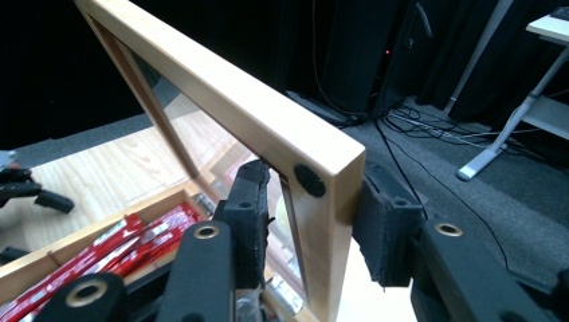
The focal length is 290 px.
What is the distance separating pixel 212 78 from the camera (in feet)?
0.295

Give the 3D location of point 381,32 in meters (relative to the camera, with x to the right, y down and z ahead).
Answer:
(0.466, -0.611, 1.385)

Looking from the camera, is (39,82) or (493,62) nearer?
(39,82)

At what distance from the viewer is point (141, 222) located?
0.326 metres

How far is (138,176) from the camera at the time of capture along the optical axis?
1.483ft

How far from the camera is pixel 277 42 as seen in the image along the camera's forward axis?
1450 millimetres

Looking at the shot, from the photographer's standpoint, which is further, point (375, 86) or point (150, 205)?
point (375, 86)

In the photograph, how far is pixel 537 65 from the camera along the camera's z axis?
1512mm

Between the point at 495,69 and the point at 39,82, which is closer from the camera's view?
the point at 39,82

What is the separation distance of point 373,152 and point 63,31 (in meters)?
1.480

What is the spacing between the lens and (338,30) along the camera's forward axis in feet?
4.831

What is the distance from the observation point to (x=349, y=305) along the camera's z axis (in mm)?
301

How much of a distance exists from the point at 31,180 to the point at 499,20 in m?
2.103

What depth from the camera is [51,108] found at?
1208 mm

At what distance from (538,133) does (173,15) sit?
198.5 centimetres

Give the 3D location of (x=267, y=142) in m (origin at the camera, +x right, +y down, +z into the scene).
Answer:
(-0.005, -0.005, 0.083)

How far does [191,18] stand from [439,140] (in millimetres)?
1493

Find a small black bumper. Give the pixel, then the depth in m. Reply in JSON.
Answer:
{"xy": [309, 180], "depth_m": 0.077}
